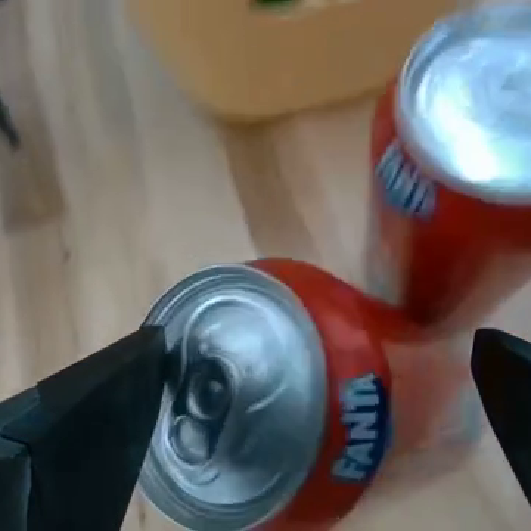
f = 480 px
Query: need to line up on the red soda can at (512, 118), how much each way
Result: right 3 cm; up 5 cm
